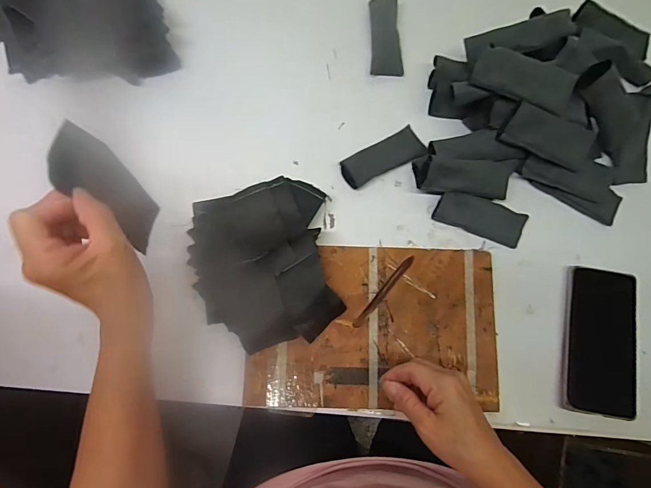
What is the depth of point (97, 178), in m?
0.32
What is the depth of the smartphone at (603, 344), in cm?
42.3
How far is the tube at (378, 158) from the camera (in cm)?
45.4
